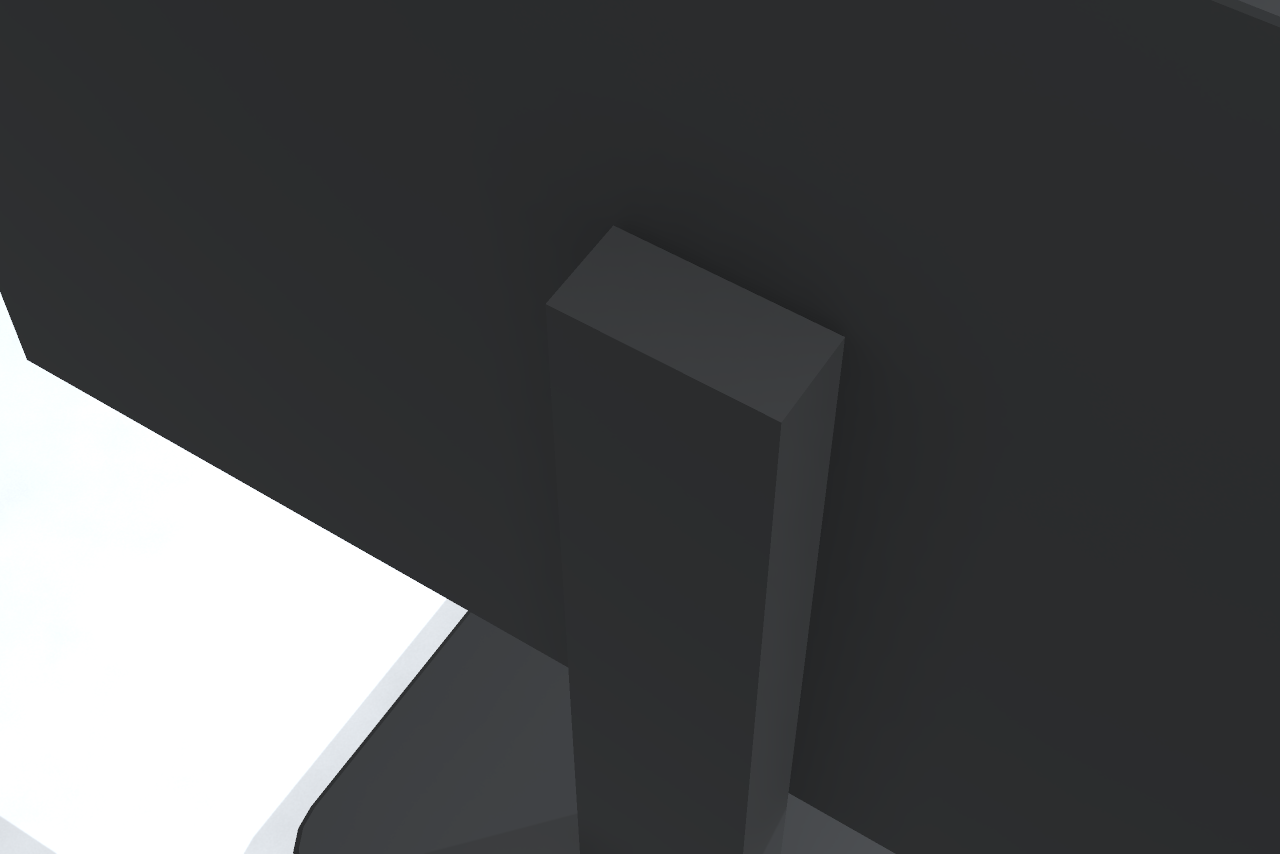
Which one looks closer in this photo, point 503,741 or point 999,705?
point 999,705

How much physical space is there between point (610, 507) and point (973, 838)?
14.8 centimetres

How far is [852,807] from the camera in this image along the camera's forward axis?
56.2cm

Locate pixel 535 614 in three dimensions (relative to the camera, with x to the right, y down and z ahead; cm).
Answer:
(-3.0, 5.4, 58.9)

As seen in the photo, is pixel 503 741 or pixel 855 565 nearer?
pixel 855 565

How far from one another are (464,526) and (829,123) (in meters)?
0.23

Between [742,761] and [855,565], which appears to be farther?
[742,761]

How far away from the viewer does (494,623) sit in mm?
610

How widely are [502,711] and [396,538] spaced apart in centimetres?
8.8

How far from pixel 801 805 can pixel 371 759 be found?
137 millimetres

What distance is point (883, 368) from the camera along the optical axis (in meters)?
0.41

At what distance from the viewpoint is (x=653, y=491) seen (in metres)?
0.45

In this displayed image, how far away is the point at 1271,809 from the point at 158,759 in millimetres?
366

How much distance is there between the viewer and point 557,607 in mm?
577

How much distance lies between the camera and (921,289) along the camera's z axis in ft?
1.28

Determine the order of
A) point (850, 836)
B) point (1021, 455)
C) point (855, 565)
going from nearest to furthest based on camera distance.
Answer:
1. point (1021, 455)
2. point (855, 565)
3. point (850, 836)

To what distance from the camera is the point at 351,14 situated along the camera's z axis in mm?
430

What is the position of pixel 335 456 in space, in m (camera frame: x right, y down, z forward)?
(-0.087, 0.008, 0.589)

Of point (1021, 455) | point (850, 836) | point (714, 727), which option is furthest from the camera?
point (850, 836)

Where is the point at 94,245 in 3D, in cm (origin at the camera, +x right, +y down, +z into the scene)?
(-15.3, -5.1, 58.0)

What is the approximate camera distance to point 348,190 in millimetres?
481

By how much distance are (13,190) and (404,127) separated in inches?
7.28

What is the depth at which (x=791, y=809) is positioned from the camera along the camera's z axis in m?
0.64
